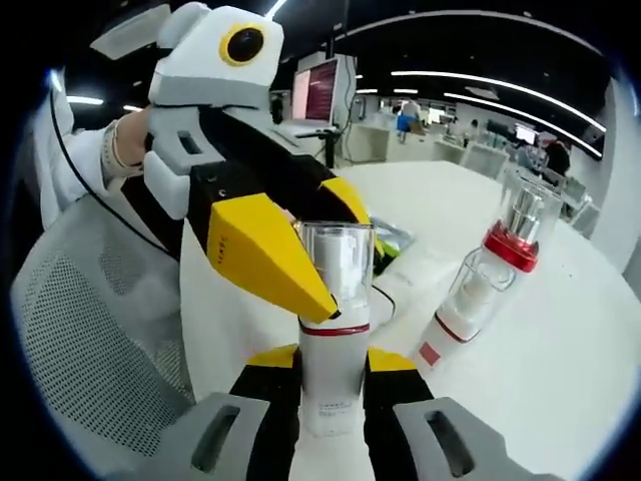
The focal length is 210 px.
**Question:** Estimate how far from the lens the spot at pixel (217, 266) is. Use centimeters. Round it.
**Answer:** I'd say 6 cm.

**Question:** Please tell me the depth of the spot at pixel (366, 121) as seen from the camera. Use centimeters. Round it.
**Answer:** Close to 324 cm.

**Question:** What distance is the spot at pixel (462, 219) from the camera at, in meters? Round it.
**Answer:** About 0.39 m from the camera.

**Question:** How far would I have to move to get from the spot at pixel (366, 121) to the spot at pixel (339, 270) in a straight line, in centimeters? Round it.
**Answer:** About 395 cm apart.

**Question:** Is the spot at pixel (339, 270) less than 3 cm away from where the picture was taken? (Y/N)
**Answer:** N.

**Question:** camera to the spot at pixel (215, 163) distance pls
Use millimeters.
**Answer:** 64 mm, roughly.

